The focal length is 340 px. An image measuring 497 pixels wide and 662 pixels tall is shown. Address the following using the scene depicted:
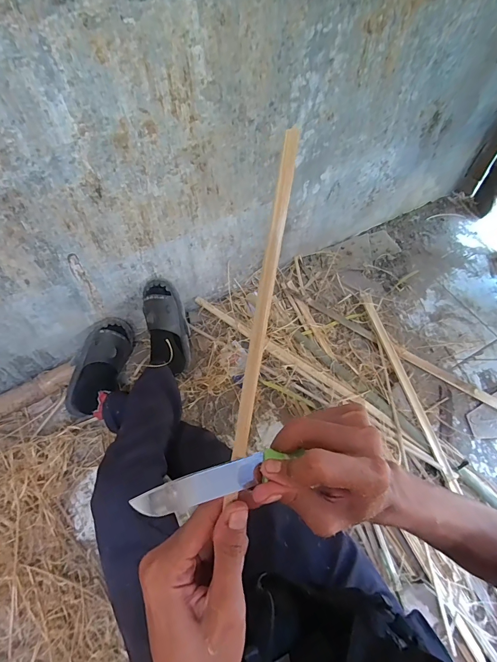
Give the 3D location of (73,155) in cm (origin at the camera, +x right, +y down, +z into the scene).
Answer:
(-32.7, -32.9, 64.0)

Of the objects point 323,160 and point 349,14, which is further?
point 323,160

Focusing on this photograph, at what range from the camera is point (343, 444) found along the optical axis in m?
0.243

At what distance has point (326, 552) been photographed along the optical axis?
0.531m

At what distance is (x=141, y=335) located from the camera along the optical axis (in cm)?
114.4

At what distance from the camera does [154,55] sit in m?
0.587

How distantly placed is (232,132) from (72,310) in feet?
2.011

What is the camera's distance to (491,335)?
1.177m

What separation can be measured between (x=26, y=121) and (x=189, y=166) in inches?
12.51

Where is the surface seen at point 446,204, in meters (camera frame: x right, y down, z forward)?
(0.888, -0.565, 1.532)

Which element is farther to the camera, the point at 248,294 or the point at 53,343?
the point at 248,294

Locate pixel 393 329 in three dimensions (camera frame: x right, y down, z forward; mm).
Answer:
(490, -4, 1158)

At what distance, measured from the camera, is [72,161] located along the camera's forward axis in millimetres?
647

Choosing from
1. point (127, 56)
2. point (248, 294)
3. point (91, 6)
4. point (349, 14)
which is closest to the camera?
point (91, 6)

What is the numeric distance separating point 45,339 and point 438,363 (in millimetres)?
1206

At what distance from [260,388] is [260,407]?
0.188ft

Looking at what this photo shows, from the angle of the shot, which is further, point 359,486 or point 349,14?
point 349,14

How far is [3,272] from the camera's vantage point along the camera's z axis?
74.8 centimetres

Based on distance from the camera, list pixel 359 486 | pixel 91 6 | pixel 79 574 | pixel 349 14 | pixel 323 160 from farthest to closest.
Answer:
pixel 323 160, pixel 79 574, pixel 349 14, pixel 91 6, pixel 359 486

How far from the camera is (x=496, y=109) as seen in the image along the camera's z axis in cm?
127.3

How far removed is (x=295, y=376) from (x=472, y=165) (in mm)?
1287

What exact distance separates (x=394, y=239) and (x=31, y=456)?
1.463m

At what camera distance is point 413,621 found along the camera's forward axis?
475 mm
